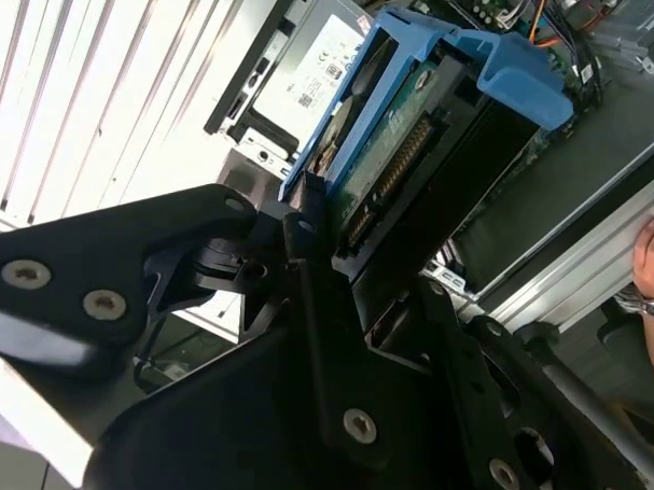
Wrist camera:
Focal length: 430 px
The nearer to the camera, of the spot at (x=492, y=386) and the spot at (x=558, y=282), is the spot at (x=492, y=386).
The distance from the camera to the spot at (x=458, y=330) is 10cm.
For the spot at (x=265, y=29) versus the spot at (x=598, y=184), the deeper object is the spot at (x=598, y=184).
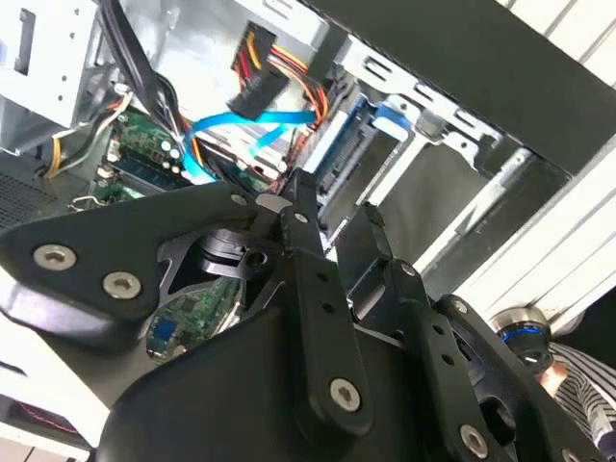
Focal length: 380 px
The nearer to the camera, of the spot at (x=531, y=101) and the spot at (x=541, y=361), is the spot at (x=531, y=101).
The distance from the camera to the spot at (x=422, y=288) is 12cm.
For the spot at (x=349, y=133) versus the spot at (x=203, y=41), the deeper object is the spot at (x=203, y=41).
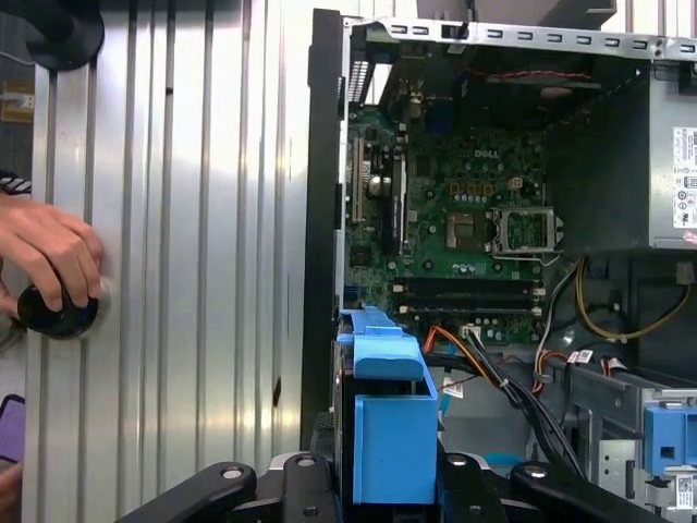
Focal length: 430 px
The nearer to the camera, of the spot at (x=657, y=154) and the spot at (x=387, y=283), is the spot at (x=657, y=154).
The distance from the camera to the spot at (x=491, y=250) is 45cm.
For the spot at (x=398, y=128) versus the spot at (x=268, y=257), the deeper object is the spot at (x=268, y=257).
